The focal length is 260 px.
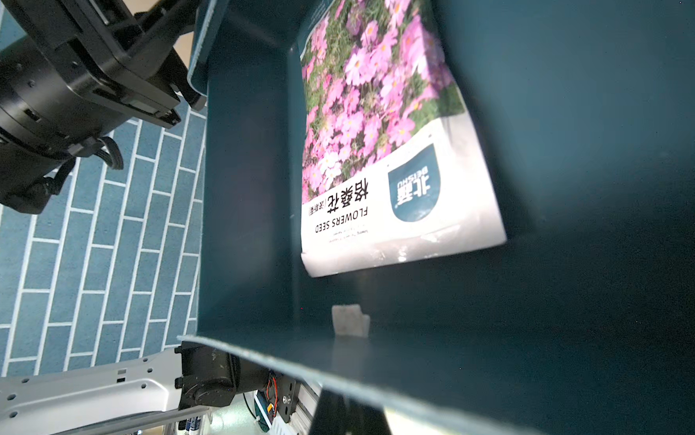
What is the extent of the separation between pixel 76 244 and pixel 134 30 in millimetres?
587

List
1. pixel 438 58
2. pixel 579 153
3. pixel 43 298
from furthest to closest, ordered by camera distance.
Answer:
pixel 43 298 → pixel 438 58 → pixel 579 153

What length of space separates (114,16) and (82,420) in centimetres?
40.0

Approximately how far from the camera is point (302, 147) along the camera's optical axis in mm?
180

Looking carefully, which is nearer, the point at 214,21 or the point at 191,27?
the point at 214,21

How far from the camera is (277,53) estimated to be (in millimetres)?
194

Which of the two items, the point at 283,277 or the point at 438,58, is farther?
the point at 283,277

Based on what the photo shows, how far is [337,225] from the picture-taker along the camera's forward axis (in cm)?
13.4

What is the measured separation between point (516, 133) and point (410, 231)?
43mm

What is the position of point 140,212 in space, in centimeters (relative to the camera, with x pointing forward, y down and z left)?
(57.2, -0.8, 45.7)

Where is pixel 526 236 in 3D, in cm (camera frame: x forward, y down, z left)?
(7.7, 0.5, -5.1)

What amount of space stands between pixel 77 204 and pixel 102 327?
245 mm

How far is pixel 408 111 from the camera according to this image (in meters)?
0.102

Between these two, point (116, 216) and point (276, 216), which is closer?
point (276, 216)

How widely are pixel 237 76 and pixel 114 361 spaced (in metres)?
0.708

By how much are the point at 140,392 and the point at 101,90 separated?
1.142ft

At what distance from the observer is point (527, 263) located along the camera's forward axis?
0.077m

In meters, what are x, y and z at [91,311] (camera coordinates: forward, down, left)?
(0.535, 0.184, 0.534)

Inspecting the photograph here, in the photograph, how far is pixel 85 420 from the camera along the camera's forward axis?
0.297 m

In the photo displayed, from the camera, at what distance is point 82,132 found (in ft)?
0.545

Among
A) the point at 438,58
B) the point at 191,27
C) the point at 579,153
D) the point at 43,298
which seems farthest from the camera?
the point at 43,298

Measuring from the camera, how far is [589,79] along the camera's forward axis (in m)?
0.064

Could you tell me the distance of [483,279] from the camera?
86 mm
